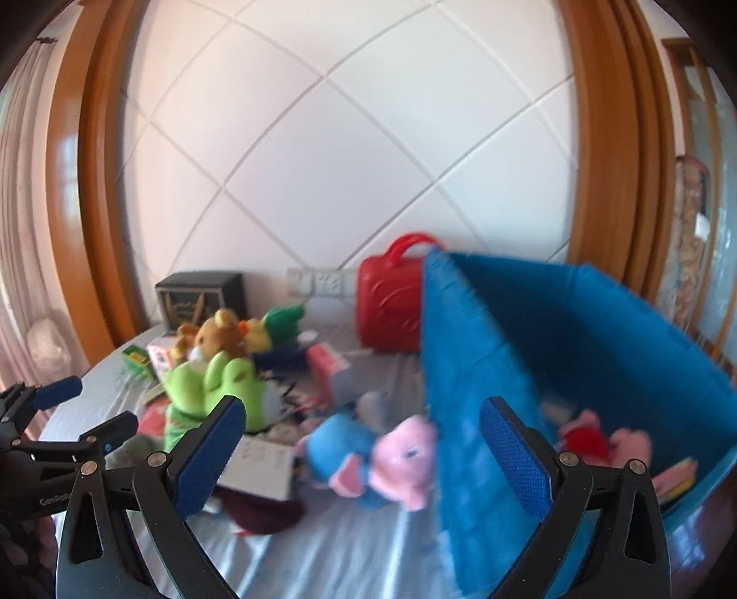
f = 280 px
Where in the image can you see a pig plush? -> (373, 460)
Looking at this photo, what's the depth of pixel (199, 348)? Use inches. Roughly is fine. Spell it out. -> eighteen inches
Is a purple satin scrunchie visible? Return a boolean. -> false
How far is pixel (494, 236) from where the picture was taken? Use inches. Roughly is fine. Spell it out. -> twenty-eight inches
